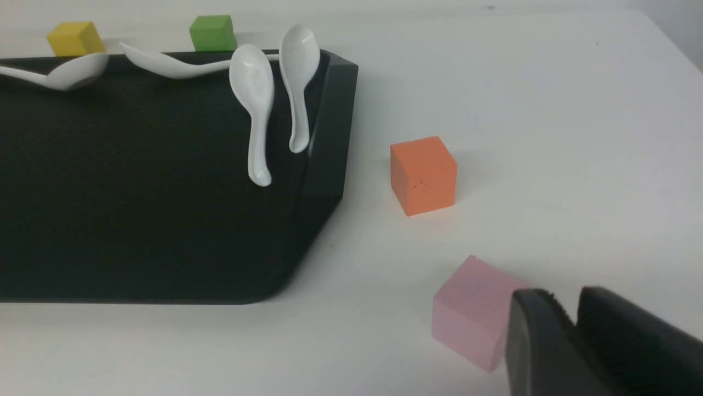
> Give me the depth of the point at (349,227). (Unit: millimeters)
313 millimeters from the camera.
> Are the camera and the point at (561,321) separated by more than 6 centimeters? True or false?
True
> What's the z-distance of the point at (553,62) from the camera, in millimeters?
The camera is 448 millimeters from the point at (553,62).
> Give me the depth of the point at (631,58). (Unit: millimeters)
Estimated at 445 millimeters.
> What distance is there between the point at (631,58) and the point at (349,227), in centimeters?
The distance is about 31.7 centimeters.
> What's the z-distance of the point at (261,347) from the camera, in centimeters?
Roughly 25.4 centimeters from the viewpoint.
